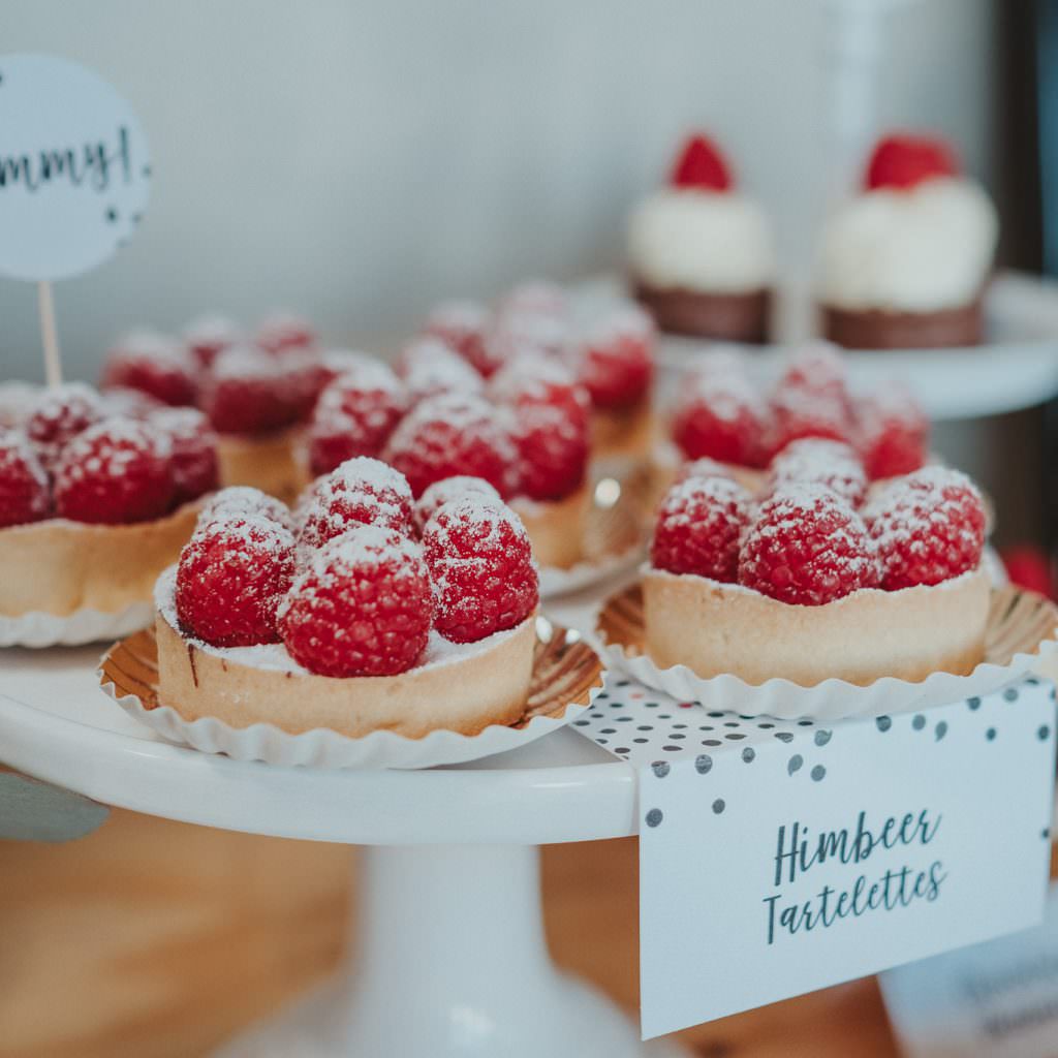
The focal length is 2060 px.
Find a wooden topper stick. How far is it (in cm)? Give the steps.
Location: (49, 334)
Opposite edges: (43, 279), (55, 385)
Size in the image = sqrt((55 - 43)**2 + (385 - 279)**2) = 107 px
Real size ~ 2.4 cm
Depth = focal length * real size / size in the image = 2060 * 2.4 / 107 = 46.2 cm
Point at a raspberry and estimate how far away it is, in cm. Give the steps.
Location: (360, 607)
Opposite edges: (302, 664), (419, 548)
Size in the image = sqrt((419 - 302)**2 + (664 - 548)**2) = 165 px
Real size ~ 3.0 cm
Depth = focal length * real size / size in the image = 2060 * 3.0 / 165 = 37.5 cm
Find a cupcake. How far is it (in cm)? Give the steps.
Location: (909, 252)
Opposite edges: (883, 347), (938, 139)
Size in the image = sqrt((938 - 883)**2 + (347 - 139)**2) = 215 px
Real size ~ 7.0 cm
Depth = focal length * real size / size in the image = 2060 * 7.0 / 215 = 67.1 cm
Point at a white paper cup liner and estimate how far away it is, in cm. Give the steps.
Location: (378, 747)
Opposite edges: (128, 713), (589, 705)
Size in the image = sqrt((589 - 128)**2 + (713 - 705)**2) = 461 px
Real size ~ 8.5 cm
Depth = focal length * real size / size in the image = 2060 * 8.5 / 461 = 38.0 cm
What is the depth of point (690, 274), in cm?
69.2
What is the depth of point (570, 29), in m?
0.752
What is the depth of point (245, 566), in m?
0.383
